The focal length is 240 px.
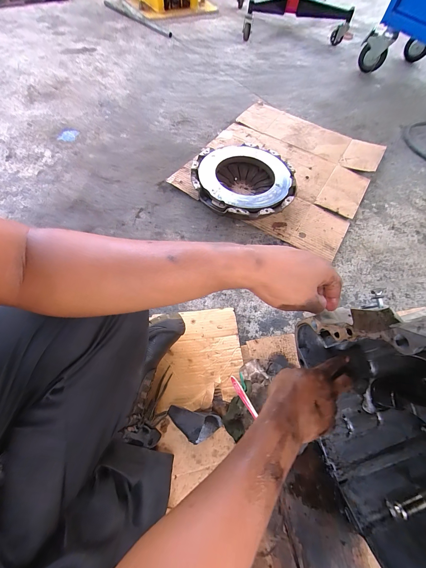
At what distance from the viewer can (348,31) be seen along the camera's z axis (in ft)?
4.20

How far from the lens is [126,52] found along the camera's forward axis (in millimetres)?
1181

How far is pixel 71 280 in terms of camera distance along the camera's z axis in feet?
0.76

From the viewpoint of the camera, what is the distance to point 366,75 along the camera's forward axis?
117.4 cm

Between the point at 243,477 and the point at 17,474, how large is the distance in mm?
268

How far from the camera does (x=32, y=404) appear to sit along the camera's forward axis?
281mm

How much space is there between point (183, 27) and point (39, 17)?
789mm

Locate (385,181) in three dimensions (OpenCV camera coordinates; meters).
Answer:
(0.577, -0.344, 0.801)

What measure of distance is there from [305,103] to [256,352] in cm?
111.5

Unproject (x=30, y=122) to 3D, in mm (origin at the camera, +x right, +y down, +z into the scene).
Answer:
(-652, -576, 853)

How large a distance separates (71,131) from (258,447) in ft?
3.50

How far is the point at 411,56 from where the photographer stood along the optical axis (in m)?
1.29

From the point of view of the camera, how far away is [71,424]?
0.28 m

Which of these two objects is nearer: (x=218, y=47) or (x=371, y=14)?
(x=218, y=47)

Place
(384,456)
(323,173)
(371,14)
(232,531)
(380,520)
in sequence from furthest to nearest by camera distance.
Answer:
(371,14) > (323,173) > (384,456) > (380,520) > (232,531)

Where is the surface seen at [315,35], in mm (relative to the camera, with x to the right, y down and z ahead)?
(564, -1368, 1318)

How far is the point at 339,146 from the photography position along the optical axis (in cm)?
88.4

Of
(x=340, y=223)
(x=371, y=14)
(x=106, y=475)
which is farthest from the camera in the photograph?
(x=371, y=14)

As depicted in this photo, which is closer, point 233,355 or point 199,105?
point 233,355

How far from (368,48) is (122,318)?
1608 millimetres

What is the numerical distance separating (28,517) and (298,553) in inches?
15.22

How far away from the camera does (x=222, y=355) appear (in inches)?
19.21

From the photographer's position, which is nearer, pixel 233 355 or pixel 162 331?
pixel 162 331
